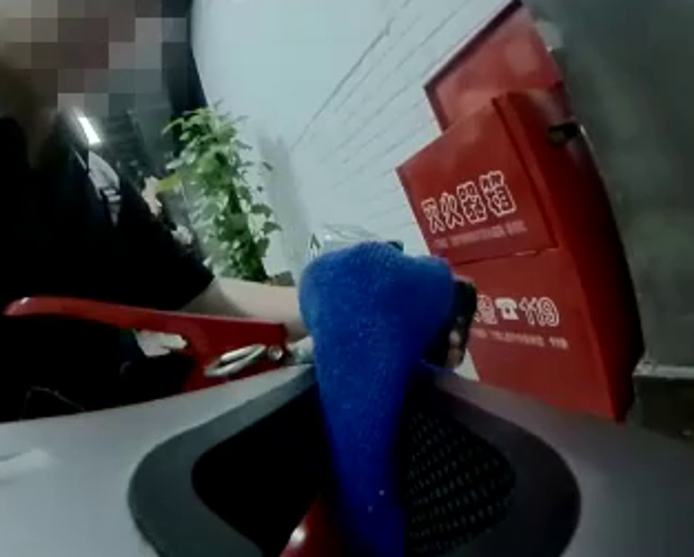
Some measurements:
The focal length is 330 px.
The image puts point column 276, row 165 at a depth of 1966 mm.
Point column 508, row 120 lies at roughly 417 mm from the camera.
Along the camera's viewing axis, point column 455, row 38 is 626 mm out.
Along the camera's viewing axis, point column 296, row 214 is 2009 mm out.
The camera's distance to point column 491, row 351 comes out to 693 mm.
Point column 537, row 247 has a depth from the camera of 474 mm.
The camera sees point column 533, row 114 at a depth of 421 mm.
